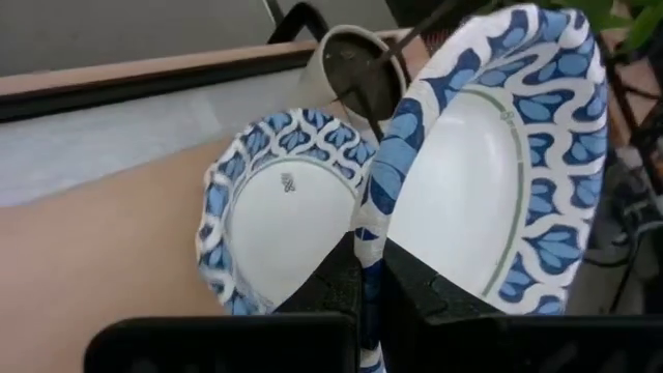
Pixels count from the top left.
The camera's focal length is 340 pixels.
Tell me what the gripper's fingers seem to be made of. Black plastic or rubber
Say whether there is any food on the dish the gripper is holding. No, it's empty
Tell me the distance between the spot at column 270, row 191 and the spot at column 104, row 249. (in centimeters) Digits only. 12.0
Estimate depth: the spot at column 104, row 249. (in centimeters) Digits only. 22.3
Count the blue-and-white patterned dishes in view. Two
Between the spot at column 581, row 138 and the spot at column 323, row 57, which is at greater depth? spot at column 323, row 57
